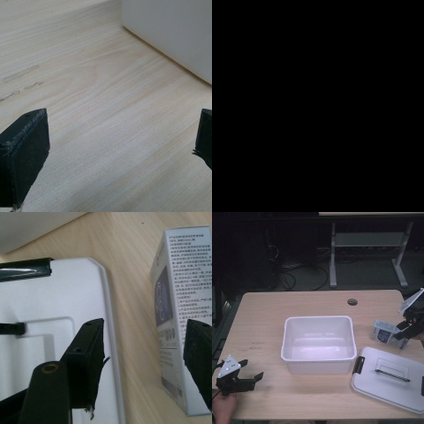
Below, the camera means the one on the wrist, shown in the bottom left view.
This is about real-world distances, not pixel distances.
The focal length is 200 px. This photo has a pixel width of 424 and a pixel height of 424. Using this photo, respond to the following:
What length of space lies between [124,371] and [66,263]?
131mm

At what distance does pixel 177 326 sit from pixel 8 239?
0.642 ft

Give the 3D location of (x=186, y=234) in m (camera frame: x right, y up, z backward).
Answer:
(0.060, 0.062, -0.143)

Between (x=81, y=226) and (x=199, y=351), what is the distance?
0.217 meters

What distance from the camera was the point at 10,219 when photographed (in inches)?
7.71

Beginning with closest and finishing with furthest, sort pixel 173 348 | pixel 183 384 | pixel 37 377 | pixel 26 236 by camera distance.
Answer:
pixel 37 377, pixel 183 384, pixel 173 348, pixel 26 236

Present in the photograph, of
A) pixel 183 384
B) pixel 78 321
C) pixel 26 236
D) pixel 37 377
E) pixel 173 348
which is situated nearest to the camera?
pixel 37 377

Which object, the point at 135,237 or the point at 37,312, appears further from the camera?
the point at 135,237

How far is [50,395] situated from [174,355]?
0.115 m

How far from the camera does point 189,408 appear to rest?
12.7 centimetres

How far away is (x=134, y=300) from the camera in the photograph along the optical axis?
8.99 inches

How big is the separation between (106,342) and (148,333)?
54 millimetres

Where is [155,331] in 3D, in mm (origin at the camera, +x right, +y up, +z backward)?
(57, -15, -223)

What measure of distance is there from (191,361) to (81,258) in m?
0.160

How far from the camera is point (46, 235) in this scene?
0.246 metres

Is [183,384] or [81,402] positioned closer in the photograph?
[81,402]

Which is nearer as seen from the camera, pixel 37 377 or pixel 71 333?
pixel 37 377

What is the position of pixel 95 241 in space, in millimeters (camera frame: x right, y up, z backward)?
(-12, 92, -241)

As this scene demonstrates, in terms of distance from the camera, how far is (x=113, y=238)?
24.0 centimetres

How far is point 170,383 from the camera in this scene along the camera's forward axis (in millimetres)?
169

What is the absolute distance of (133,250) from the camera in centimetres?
23.6

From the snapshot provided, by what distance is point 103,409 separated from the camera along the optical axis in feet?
0.631

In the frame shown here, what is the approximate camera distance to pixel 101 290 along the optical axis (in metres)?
0.204
